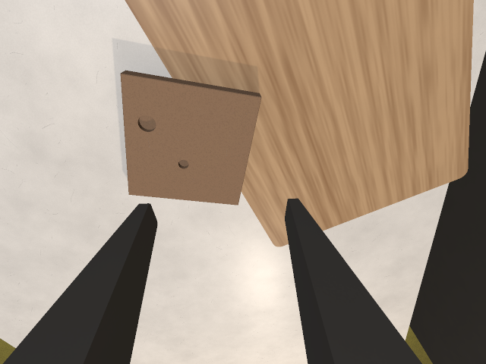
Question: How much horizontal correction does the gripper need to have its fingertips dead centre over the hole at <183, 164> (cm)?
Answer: 4.0

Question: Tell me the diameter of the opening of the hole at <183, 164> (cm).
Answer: 0.9

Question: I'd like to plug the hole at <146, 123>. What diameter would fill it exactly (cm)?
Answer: 1.4

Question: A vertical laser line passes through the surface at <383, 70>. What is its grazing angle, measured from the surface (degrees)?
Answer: 90

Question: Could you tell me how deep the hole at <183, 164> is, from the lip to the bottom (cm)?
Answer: 0.4

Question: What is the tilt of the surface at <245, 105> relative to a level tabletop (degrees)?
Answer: 0

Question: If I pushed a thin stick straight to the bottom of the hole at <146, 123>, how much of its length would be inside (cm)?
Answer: 0.5

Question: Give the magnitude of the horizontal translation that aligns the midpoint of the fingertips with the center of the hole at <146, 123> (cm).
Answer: 5.8

